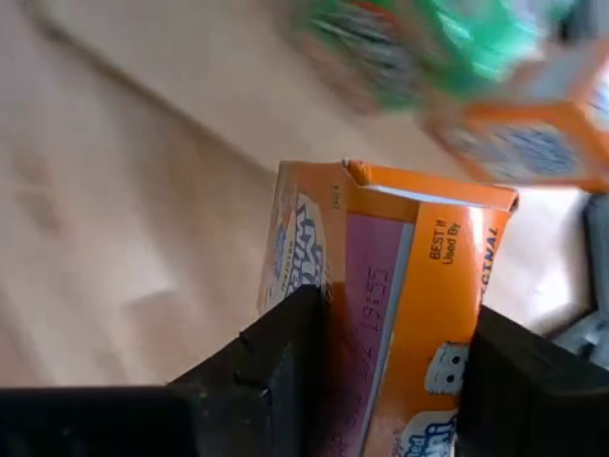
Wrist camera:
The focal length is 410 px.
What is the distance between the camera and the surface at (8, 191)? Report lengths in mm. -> approximately 256 millimetres
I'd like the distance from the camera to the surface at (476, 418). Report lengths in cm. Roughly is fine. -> approximately 7 centimetres
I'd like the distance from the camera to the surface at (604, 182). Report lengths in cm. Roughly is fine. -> approximately 21 centimetres
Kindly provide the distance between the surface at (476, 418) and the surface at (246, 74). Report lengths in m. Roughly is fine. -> approximately 0.22 metres
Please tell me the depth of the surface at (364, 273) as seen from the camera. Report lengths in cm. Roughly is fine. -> approximately 8 centimetres
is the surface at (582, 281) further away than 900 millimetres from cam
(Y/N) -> N
